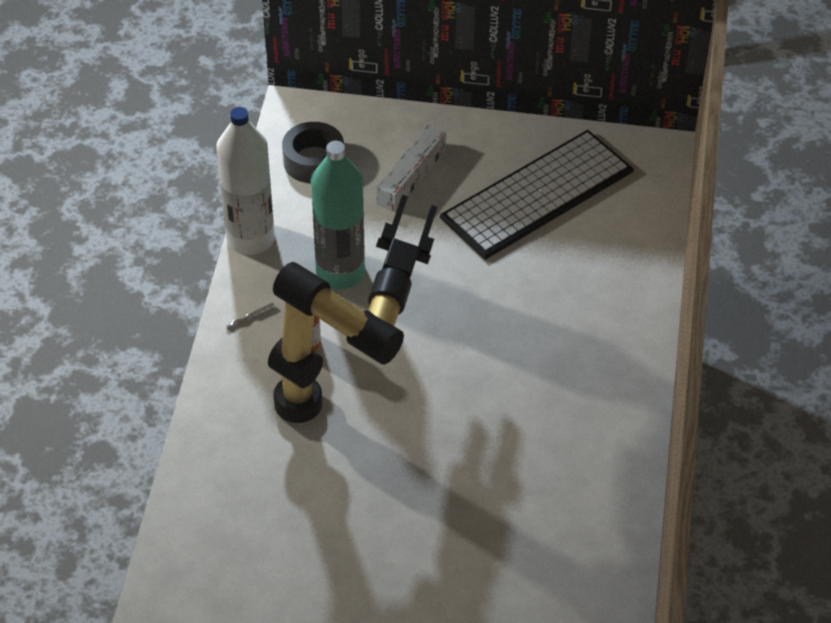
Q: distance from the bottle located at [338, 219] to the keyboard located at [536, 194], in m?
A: 0.44 m
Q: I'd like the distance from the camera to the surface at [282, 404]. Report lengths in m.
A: 3.17 m
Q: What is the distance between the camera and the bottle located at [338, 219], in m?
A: 3.24 m
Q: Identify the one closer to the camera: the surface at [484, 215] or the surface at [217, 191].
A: The surface at [484, 215]
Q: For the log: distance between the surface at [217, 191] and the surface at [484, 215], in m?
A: 1.20 m
